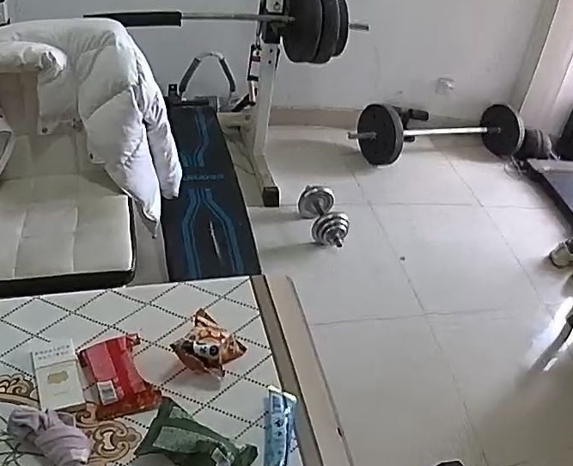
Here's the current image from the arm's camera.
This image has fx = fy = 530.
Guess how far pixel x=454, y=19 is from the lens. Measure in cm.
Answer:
239.6 cm
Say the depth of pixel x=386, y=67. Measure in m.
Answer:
2.504 m
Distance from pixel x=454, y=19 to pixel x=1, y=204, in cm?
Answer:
219.5 cm
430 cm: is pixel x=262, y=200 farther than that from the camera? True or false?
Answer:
False
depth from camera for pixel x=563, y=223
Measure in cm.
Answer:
240.9 cm
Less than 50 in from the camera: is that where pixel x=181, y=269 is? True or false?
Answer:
False
